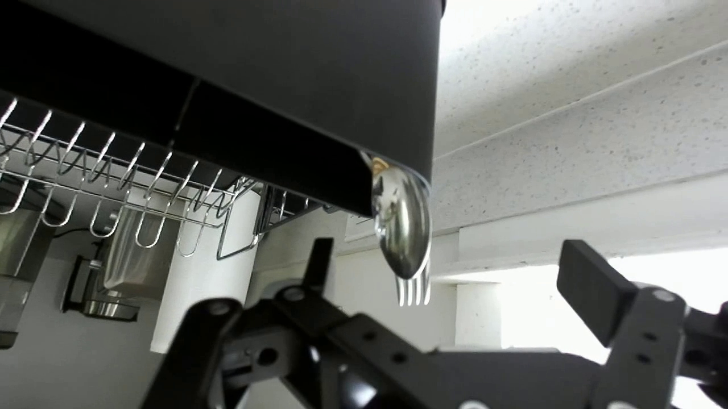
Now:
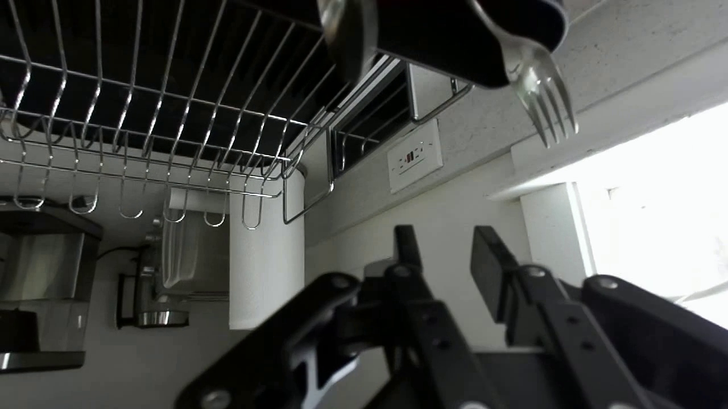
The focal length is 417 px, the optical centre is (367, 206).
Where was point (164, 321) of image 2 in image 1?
[110, 314]
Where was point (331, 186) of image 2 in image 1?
[258, 236]
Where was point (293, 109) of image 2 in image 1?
hidden
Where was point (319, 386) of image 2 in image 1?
on the gripper
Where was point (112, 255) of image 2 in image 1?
[74, 235]
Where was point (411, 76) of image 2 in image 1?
hidden
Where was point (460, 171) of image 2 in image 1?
hidden
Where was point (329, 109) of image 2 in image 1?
hidden
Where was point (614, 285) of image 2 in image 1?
on the gripper
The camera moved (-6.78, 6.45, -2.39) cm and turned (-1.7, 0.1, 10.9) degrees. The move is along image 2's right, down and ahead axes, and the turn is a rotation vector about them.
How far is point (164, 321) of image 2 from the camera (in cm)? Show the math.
Match in image 1: (110, 314)
Lens distortion: small
Corrected for the turn = (110, 314) rotated by (1.7, -0.1, -10.9) degrees = (135, 347)
Shift in x = 135 - 164 = -29 px
Pixels from centre = 135 - 367 = -232 px
Depth = (focal length * move right - pixels from centre * move ahead) / shift = (417 * (-6.78) - (-232) * (-2.39)) / (-29) = (-2827.26 - 554.48) / (-29) = -3381.74 / (-29) = 116.6 cm
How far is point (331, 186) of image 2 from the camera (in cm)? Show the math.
Match in image 1: (258, 236)
Lens distortion: small
Corrected for the turn = (258, 236) rotated by (1.7, -0.1, -10.9) degrees = (264, 244)
Shift in x = 264 - 331 = -67 px
Pixels from centre = 264 - 367 = -103 px
Depth = (focal length * move right - pixels from centre * move ahead) / shift = (417 * (-6.78) - (-103) * (-2.39)) / (-67) = (-2827.26 - 246.17) / (-67) = -3073.43 / (-67) = 45.9 cm
